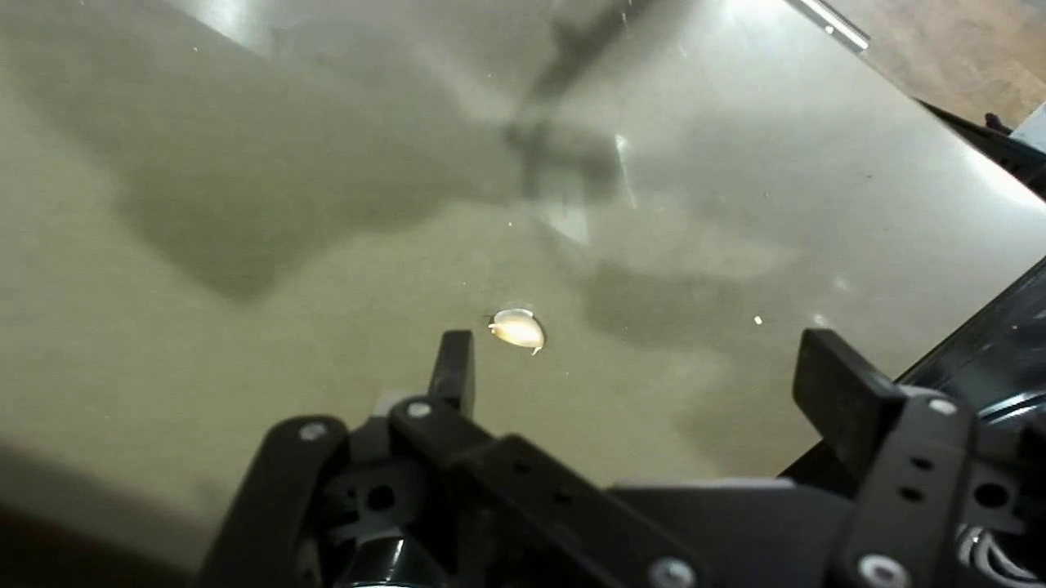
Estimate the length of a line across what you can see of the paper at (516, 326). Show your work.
True size ≈ 3.3 cm
Edges: (492, 315), (546, 339)
Size in pixels = sqrt((546 - 492)^2 + (339 - 315)^2) = 59 px
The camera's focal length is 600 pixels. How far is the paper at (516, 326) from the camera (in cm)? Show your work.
Depth = focal length * true size / size in pixels = 600 * 3.3 / 59 = 33.6 cm
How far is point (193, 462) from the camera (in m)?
0.402
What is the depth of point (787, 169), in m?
0.284
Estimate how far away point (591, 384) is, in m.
0.354
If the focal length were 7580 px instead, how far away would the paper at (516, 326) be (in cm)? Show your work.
Depth = focal length * true size / size in pixels = 7580 * 3.3 / 59 = 424.0 cm
